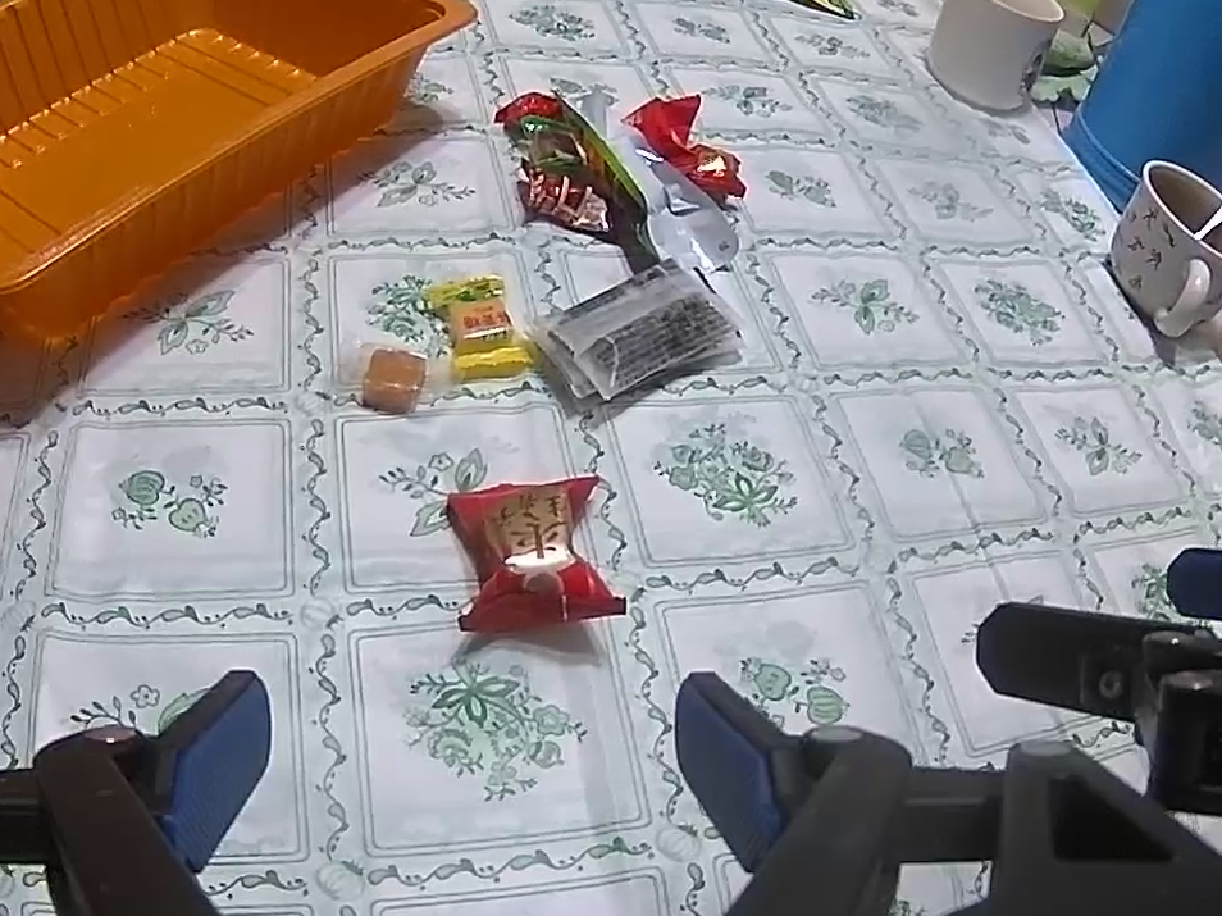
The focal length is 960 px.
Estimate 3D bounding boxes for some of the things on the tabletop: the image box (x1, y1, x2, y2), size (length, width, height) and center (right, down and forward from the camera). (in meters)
- red snack packet: [447, 477, 626, 633]; [0.050, 0.047, 0.030]; [-0.025, 0.031, 0.302] m
- clear gray snack packet: [535, 264, 740, 402]; [0.080, 0.041, 0.021]; [0.011, -0.046, 0.377] m

